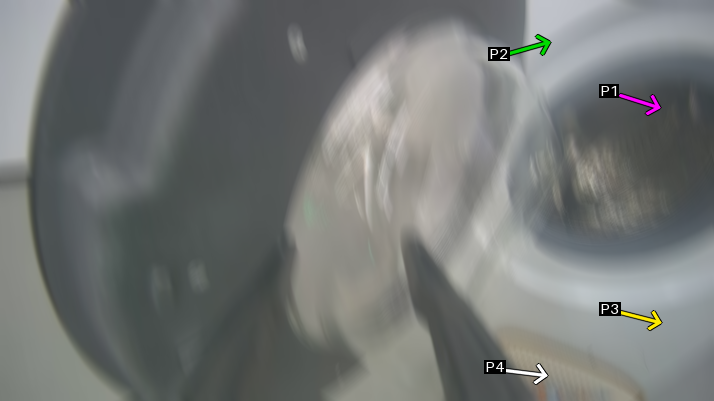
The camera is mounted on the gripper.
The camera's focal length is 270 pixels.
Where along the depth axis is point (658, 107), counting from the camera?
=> Approximately 328 mm.
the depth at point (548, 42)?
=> Approximately 335 mm.
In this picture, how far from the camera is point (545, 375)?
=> Approximately 492 mm.
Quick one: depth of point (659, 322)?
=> Approximately 432 mm.
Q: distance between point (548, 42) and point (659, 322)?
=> Approximately 496 mm.
